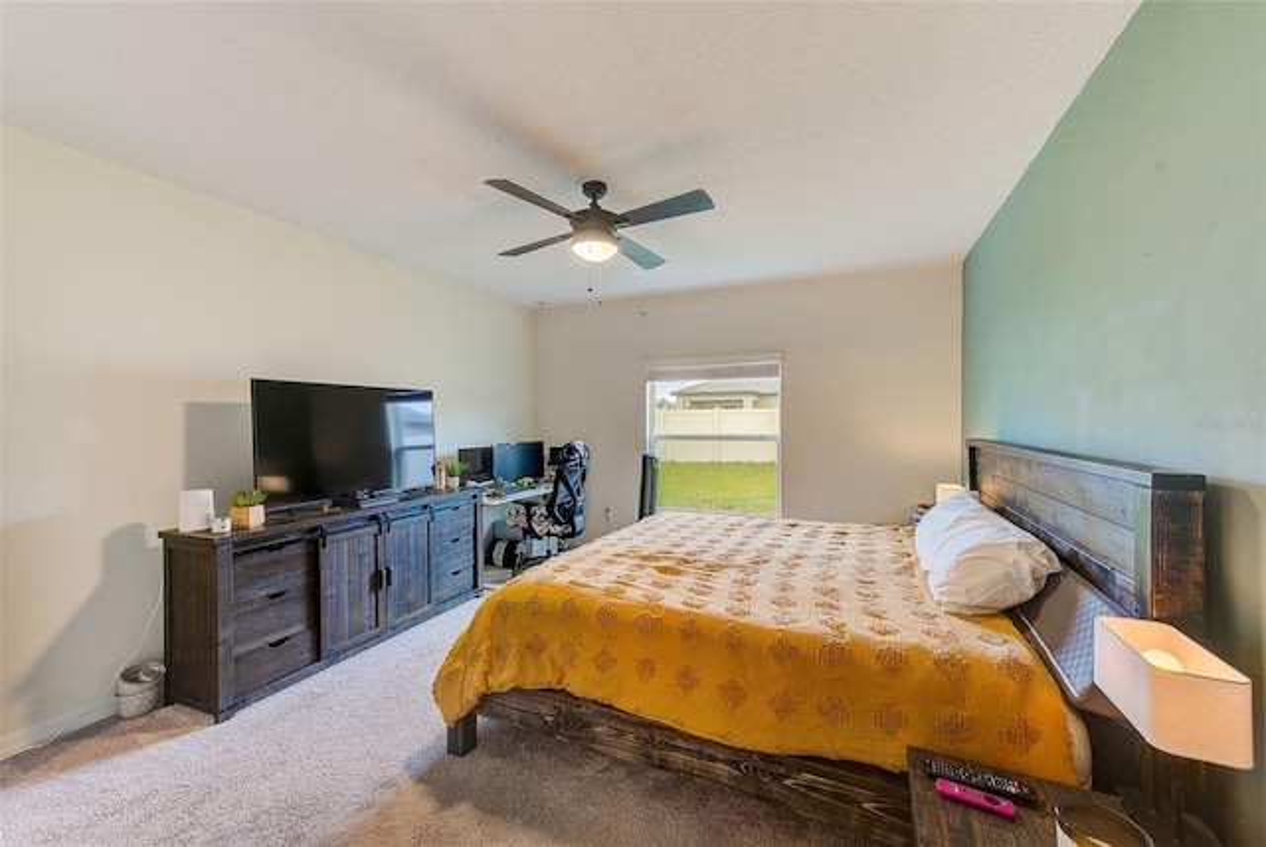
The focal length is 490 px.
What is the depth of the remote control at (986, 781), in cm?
120.1
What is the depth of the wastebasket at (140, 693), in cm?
239.1
